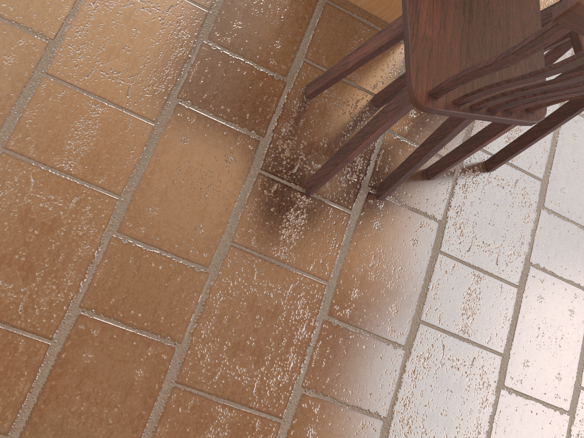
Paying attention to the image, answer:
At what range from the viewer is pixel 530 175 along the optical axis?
2302 millimetres

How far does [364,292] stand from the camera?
6.45ft

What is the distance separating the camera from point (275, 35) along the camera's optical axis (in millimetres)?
2046

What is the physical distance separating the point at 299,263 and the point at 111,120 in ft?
2.80

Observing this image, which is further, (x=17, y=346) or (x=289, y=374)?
(x=289, y=374)

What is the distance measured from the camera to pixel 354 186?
2.03 metres

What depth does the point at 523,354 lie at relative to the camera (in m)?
2.13

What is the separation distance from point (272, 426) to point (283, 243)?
2.13 feet

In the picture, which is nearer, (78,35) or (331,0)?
(78,35)

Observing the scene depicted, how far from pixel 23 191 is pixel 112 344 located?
0.58 m

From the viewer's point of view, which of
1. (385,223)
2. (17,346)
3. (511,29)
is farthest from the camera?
(385,223)

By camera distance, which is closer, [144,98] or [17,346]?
[17,346]

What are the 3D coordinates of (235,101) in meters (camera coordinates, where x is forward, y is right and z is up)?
(1.95, -0.22, 0.45)

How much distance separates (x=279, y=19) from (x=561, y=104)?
1.42 metres

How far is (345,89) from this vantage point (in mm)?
2097

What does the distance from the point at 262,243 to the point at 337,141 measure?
20.7 inches

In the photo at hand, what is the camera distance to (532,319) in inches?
85.4

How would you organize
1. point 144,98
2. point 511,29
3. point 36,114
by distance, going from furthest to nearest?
point 144,98
point 36,114
point 511,29

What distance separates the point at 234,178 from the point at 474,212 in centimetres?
105

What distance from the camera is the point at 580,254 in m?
2.31

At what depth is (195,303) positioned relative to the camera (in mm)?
1772

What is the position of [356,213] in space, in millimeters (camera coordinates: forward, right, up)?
(2013, 255, 24)

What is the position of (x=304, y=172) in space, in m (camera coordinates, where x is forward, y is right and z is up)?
(1.98, 0.05, 0.18)
